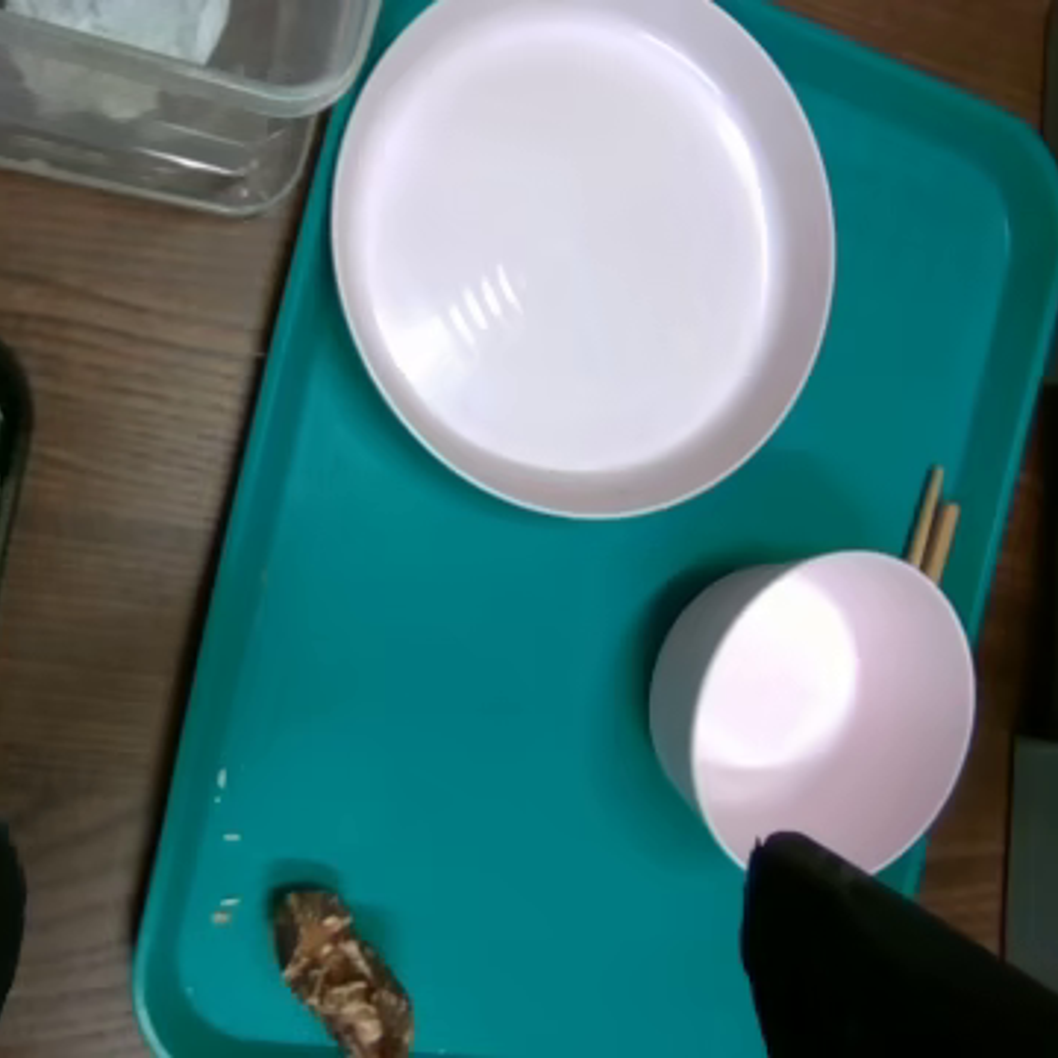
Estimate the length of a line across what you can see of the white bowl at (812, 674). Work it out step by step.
Physical size ~ 11.5 cm
Opposite edges: (650, 697), (970, 719)
Size in the image = sqrt((970 - 650)**2 + (719 - 697)**2) = 321 px
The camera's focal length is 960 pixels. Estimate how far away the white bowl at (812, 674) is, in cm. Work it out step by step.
Depth = focal length * physical size / size in the image = 960 * 11.5 / 321 = 34.4 cm
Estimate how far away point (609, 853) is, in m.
0.362
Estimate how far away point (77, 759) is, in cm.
30.8
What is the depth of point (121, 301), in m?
0.301
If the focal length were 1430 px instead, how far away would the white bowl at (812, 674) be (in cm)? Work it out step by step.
Depth = focal length * physical size / size in the image = 1430 * 11.5 / 321 = 51.2 cm
